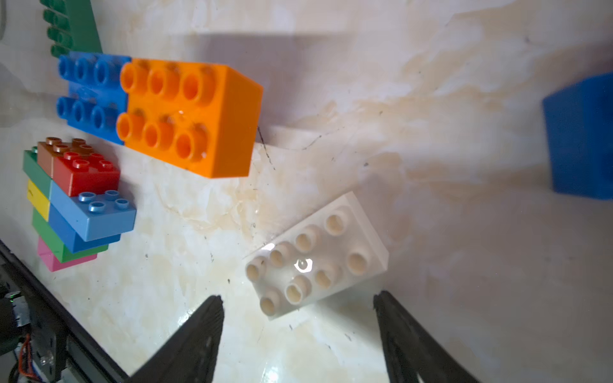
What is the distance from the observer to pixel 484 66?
85mm

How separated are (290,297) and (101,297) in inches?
9.39

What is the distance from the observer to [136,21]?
0.18 m

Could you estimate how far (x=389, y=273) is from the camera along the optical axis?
0.10 meters

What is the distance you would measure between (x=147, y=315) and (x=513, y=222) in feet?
0.83

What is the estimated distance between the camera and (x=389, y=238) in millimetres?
101

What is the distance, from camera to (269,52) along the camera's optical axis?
12.6cm

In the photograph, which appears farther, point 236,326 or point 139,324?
point 139,324

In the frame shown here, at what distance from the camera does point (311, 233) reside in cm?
9.5

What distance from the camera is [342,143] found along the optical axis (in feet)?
0.36

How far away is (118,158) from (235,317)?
0.17 meters

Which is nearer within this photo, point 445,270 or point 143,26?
point 445,270

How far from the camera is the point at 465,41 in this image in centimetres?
8.7

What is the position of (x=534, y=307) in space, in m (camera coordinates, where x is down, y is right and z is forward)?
(0.043, 0.088, 0.080)

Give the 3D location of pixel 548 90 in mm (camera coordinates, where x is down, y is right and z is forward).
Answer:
(-32, 90, 77)

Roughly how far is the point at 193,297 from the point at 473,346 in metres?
0.17

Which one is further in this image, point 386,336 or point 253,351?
point 253,351

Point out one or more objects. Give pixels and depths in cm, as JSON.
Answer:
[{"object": "white brick", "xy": [318, 255], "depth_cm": 9.5}]
